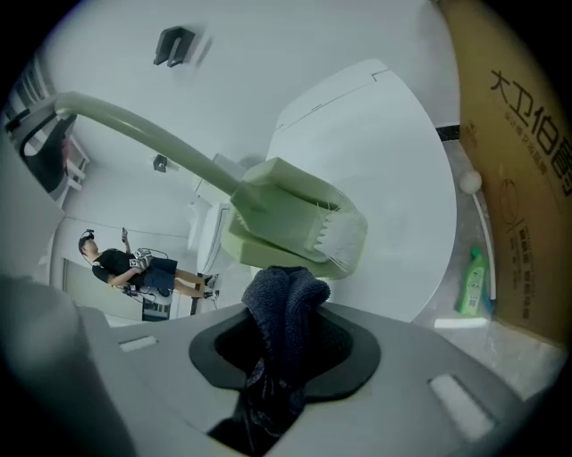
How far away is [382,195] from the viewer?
0.451 ft

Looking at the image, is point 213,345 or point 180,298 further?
point 180,298

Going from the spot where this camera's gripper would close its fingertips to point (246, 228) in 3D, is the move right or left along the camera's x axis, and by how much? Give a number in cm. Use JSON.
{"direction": "left", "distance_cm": 2.8}

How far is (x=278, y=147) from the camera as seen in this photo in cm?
36.0

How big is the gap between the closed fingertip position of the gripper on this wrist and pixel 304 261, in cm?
3.8

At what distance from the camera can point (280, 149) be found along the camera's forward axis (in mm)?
348

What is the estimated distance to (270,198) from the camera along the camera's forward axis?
11.5 centimetres

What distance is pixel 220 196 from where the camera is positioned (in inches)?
33.27

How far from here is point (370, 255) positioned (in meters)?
0.133

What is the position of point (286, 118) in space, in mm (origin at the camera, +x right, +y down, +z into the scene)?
(1, -402, 389)

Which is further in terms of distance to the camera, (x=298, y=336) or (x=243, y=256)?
(x=243, y=256)

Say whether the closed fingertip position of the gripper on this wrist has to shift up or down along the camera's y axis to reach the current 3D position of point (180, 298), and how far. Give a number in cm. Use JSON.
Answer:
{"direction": "down", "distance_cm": 114.5}

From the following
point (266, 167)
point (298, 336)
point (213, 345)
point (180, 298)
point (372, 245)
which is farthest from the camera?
point (180, 298)

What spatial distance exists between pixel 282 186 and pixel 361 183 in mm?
116

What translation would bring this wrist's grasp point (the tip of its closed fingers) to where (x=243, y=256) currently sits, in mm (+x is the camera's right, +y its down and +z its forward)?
(-30, -32, 6)

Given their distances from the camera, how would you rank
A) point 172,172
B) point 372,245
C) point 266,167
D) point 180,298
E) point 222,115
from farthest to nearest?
point 180,298 → point 172,172 → point 222,115 → point 372,245 → point 266,167

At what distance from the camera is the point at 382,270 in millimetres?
120

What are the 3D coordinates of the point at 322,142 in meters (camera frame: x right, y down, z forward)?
(0.072, -0.181, 0.235)

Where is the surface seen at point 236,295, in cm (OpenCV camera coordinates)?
(-47.3, 60.3, 116.9)

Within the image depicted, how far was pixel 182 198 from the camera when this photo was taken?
1777 mm

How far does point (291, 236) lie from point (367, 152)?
17.2 cm

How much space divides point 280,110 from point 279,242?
746mm

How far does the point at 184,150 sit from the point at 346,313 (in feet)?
0.483

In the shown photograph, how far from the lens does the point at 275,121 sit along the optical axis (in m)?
0.605

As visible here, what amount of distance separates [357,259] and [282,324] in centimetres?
10.9

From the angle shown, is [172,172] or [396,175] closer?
[396,175]

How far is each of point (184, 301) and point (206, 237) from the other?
2.175 meters
